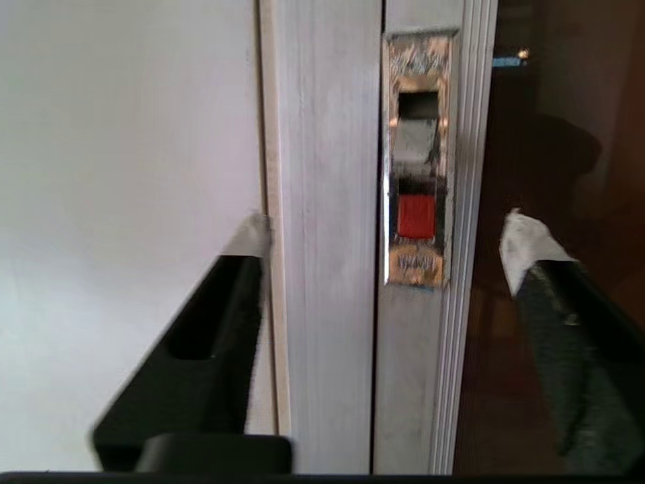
Say how far the surface at (140,102) is from the surface at (216,32). Use cm.
Answer: about 10.3 centimetres
Depth-wise, the surface at (27,316) or the surface at (140,102): which comes first?
Answer: the surface at (140,102)
which is nearer, the surface at (254,54) or the surface at (121,219)
Answer: the surface at (254,54)
Tell me the distance between the surface at (222,67) and the surface at (191,78). Use cm.
Answer: about 3.3 centimetres
